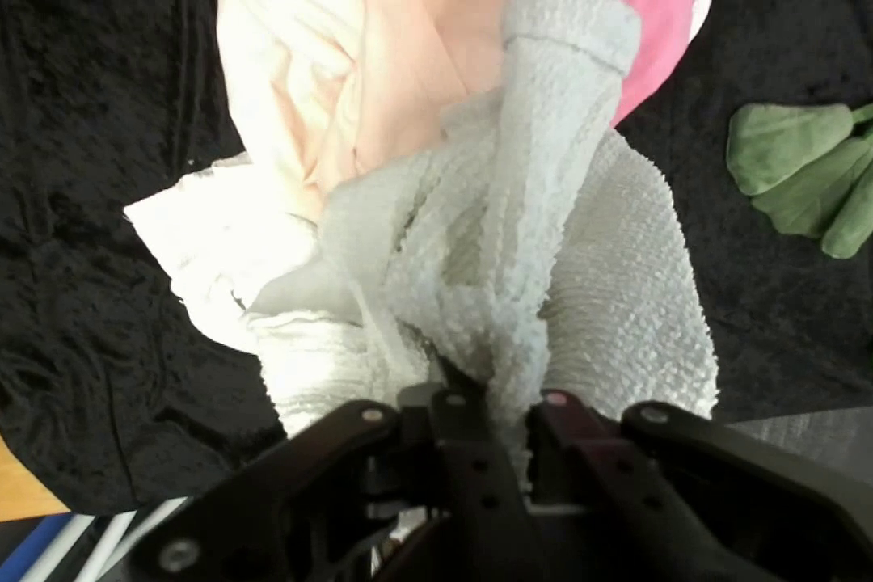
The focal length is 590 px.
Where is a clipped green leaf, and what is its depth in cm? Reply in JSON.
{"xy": [780, 136], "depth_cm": 42.3}
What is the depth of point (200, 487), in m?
0.606
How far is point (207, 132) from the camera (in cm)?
45.2
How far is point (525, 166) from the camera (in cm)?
14.6
